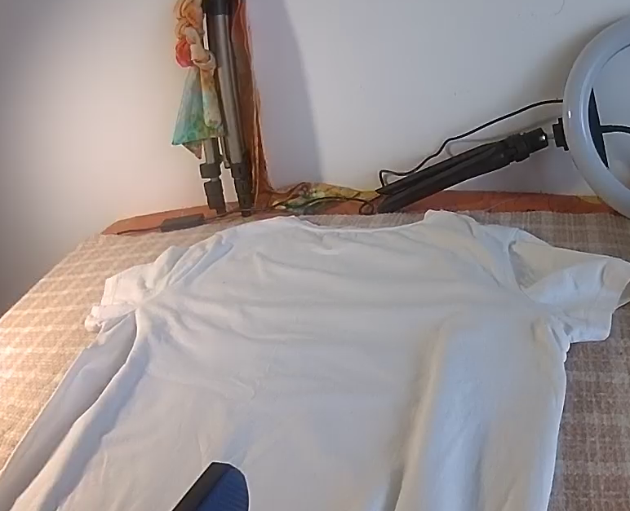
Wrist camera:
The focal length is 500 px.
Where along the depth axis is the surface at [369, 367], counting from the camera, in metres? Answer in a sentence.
Seen from the camera, the surface at [369, 367] lies at a depth of 0.324 m.
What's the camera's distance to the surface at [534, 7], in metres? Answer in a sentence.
Relative to the camera, the surface at [534, 7] sits at a depth of 0.472 m.
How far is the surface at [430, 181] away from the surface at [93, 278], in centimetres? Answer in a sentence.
A string stretched from the surface at [430, 181] to the surface at [93, 278] would measure 39.7 cm.
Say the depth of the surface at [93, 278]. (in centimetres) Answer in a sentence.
The camera is separated from the surface at [93, 278] by 53.0 cm.
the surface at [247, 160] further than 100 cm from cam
no
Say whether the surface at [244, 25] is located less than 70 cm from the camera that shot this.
yes
